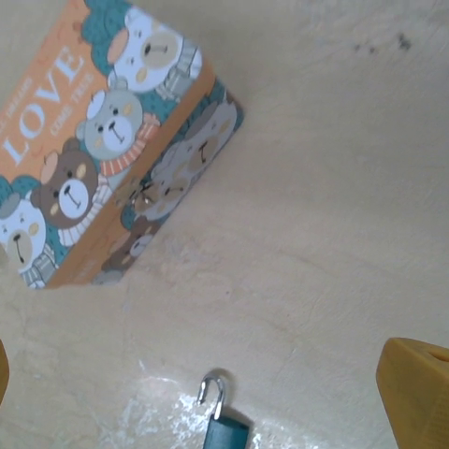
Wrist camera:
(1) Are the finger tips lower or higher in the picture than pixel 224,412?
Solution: higher
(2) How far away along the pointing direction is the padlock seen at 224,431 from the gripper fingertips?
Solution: 7.3 centimetres
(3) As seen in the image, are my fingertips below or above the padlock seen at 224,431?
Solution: above
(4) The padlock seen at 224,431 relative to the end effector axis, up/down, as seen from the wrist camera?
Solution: down by 13.6 centimetres
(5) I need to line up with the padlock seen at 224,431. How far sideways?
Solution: right by 1.8 centimetres
